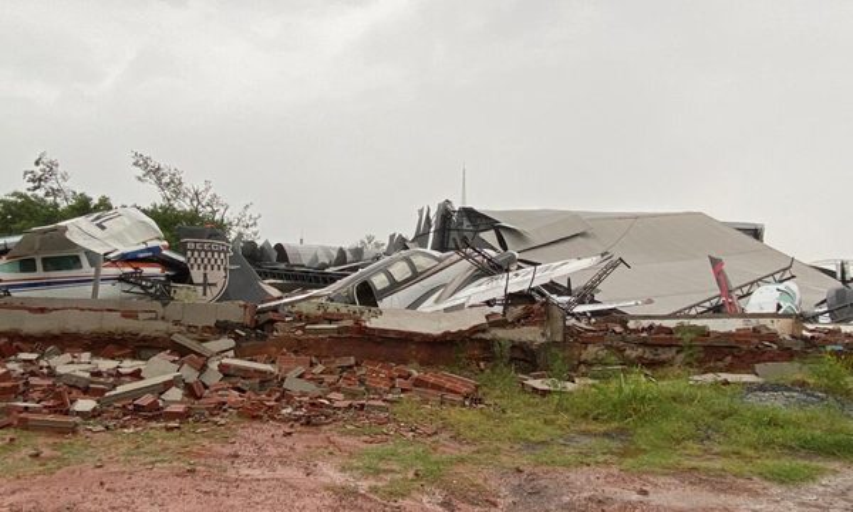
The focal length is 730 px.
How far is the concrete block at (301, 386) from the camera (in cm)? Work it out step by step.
Opposite edges: (282, 383), (321, 390)
True span ≈ 40.2 cm
Span in pixels = √((321 − 282)² + (390 − 383)²) = 40 px
Distance from the camera = focal length × true span / span in pixels = 730 × 40.2 / 40 = 733.7 cm
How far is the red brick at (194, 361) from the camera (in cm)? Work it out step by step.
Opposite edges: (184, 356), (205, 366)
True span ≈ 24.5 cm
Span in pixels = √((205 − 184)² + (366 − 356)²) = 23 px
Distance from the camera = focal length × true span / span in pixels = 730 × 24.5 / 23 = 777.6 cm
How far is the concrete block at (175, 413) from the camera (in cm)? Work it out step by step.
Opposite edges: (162, 412), (188, 412)
True span ≈ 22.9 cm
Span in pixels = 188 − 162 = 26 px
Distance from the camera = focal length × true span / span in pixels = 730 × 22.9 / 26 = 643.0 cm
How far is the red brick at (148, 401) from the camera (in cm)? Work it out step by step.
Opposite edges: (132, 403), (160, 403)
True span ≈ 23.7 cm
Span in pixels = 160 − 132 = 28 px
Distance from the camera = focal length × true span / span in pixels = 730 × 23.7 / 28 = 617.9 cm
